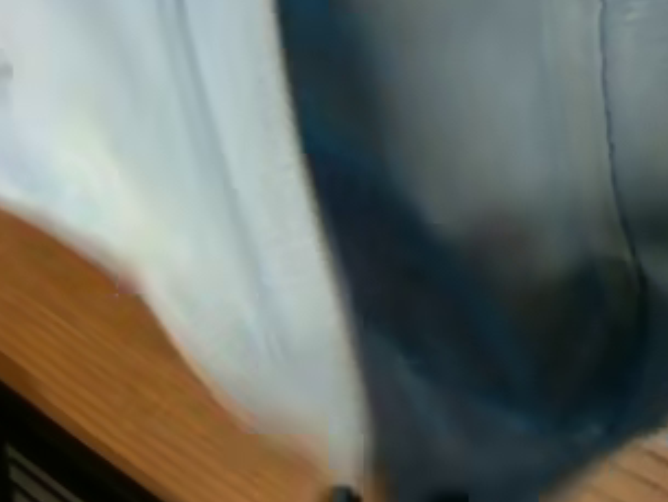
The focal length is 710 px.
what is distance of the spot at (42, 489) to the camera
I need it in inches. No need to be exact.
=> 12 inches.
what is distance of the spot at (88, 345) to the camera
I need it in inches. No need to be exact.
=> 11 inches.
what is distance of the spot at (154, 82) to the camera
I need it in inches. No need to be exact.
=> 7 inches.
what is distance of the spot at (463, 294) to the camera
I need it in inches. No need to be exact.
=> 6 inches.
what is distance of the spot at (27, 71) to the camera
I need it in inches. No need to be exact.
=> 9 inches.
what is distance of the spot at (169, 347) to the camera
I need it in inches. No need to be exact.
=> 10 inches.
